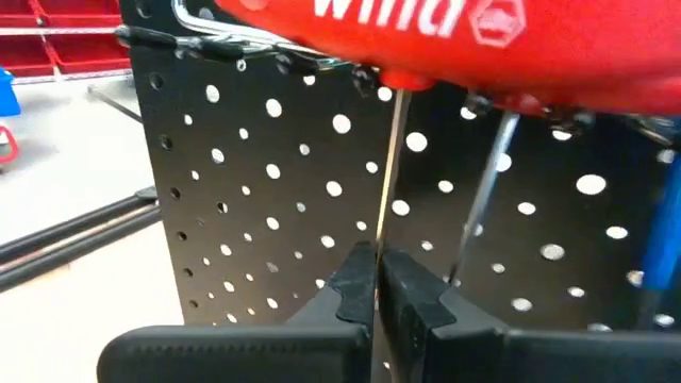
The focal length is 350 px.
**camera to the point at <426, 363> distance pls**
60 mm

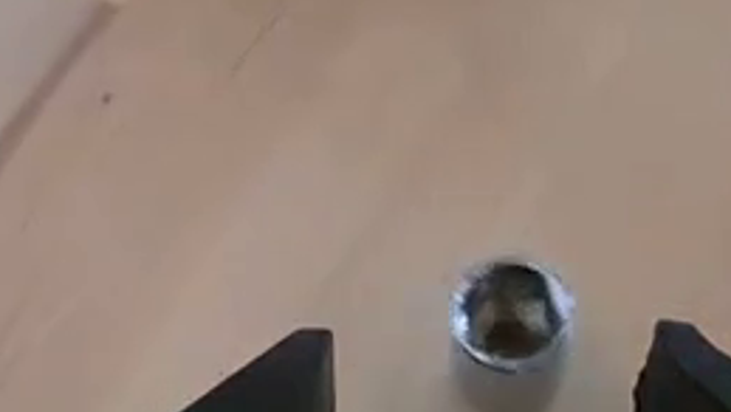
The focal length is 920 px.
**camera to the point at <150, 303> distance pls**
141 mm

